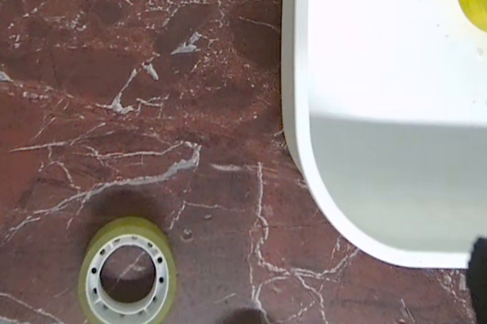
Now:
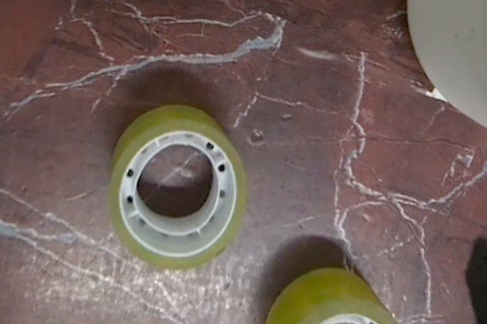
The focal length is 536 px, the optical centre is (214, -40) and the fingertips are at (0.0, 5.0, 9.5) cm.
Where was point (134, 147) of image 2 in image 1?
[94, 250]
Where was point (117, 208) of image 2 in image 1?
[85, 298]
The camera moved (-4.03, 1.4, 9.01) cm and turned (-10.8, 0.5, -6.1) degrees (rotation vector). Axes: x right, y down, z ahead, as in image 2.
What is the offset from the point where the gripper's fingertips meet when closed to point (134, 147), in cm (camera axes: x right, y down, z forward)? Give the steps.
In image 1: (94, 250)
Lens distortion: small
With the camera's turn undone = (94, 250) rotated by (10.8, -0.5, 6.1) degrees = (75, 118)
Disparity in x = 75 - 134 = -59 px
Pixels from centre = 75 - 214 = -139 px
Depth = (focal length * move right - pixels from centre * move ahead) / disparity = (536 * (-4.03) - (-139) * 9.01) / (-59) = (-2160.08 - (-1252.39)) / (-59) = -907.69 / (-59) = 15.4 cm
Right of the camera ≈ -2.3 cm
Down from the camera ≈ 5.1 cm
From the fingertips = (right, down, depth) - fingertips = (-2.3, 5.1, 15.4) - (0.0, 5.0, 9.5) = (-2.3, 0.1, 5.9) cm
Is that point where the fingertips would close? no
